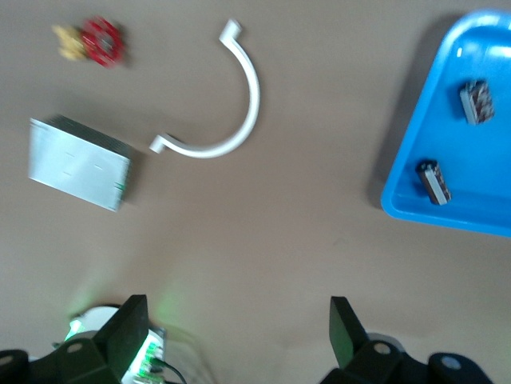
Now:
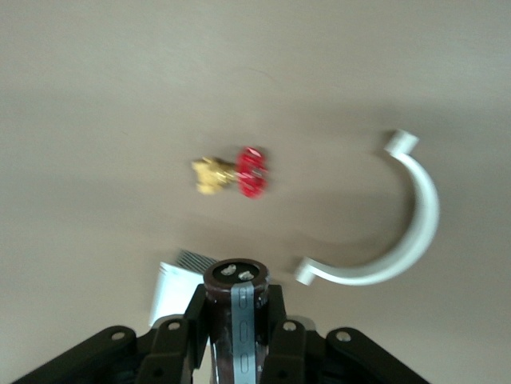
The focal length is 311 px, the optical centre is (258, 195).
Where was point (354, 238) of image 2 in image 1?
[202, 118]
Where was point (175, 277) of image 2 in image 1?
[45, 132]
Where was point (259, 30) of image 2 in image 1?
out of view
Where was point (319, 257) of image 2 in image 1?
[174, 133]
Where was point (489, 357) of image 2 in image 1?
[312, 233]
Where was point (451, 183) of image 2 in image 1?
[278, 76]
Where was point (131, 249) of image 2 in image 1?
[14, 110]
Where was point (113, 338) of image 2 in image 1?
on the gripper
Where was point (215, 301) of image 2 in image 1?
moved
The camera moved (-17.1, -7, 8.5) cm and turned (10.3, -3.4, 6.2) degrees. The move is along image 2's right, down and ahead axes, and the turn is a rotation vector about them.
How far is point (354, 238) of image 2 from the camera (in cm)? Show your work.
Same point in image 1: (202, 118)
Lens distortion: small
Corrected for the turn = (202, 118) rotated by (-10.3, 3.4, -6.2) degrees = (217, 181)
Shift in x = 217 - 354 = -137 px
Pixels from centre = 217 - 258 = -41 px
Depth = (focal length × move right - pixels from centre × move ahead) / shift = (311 × (-17.1) - (-41) × 8.5) / (-137) = (-5318.1 - (-348.5)) / (-137) = -4969.6 / (-137) = 36.3 cm
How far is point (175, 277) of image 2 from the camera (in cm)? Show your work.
Same point in image 1: (45, 132)
Lens distortion: small
Corrected for the turn = (45, 132) rotated by (-10.3, 3.4, -6.2) degrees = (71, 211)
Shift in x = 71 - 175 = -104 px
Pixels from centre = 71 - 258 = -187 px
Depth = (focal length × move right - pixels from centre × move ahead) / shift = (311 × (-17.1) - (-187) × 8.5) / (-104) = (-5318.1 - (-1589.5)) / (-104) = -3728.6 / (-104) = 35.9 cm
